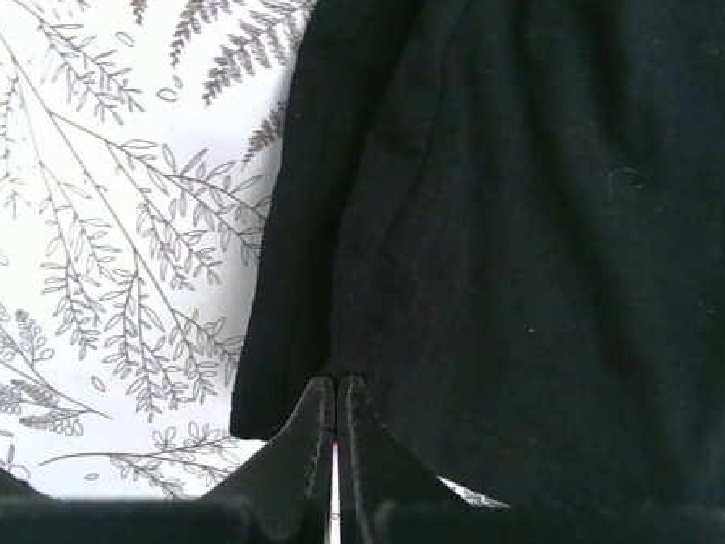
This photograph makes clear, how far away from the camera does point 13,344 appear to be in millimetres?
186

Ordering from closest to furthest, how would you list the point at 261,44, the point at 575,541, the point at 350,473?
the point at 575,541, the point at 350,473, the point at 261,44

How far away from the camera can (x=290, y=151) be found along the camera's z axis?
0.169m

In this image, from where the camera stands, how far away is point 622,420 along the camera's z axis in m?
0.185

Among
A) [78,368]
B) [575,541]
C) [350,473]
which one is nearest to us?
[575,541]

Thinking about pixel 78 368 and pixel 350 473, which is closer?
pixel 350 473

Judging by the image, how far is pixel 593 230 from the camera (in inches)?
6.79

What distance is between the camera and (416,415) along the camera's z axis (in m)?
0.187

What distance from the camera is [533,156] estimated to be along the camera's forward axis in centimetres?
17.0

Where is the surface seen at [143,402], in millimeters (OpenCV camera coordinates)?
(-68, 40, 192)

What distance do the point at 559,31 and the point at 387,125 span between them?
4.8cm

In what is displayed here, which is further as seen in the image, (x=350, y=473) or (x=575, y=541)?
(x=350, y=473)

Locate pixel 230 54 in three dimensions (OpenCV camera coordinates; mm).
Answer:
(-34, -56, 167)

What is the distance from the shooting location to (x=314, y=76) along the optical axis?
165mm

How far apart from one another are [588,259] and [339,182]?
0.232ft

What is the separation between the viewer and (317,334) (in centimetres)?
17.9

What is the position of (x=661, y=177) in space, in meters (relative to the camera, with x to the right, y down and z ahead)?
(0.078, -0.025, 0.171)

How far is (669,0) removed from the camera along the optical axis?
0.520 feet

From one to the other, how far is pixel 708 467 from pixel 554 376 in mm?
53

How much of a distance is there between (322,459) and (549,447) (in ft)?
0.376

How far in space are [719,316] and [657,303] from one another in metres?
0.017

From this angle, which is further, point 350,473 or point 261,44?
point 261,44

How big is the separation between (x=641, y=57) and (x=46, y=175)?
15.9 centimetres
